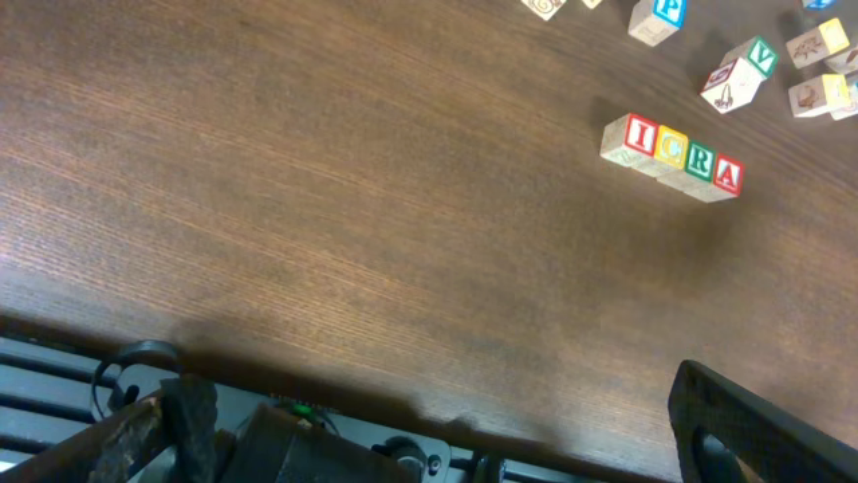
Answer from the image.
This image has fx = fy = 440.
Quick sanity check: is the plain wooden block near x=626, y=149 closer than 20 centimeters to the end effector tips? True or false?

False

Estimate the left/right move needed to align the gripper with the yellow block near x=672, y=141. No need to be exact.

Close to 20 centimeters to the right.

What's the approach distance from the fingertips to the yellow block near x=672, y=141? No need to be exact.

The yellow block near x=672, y=141 is 28 centimeters ahead.

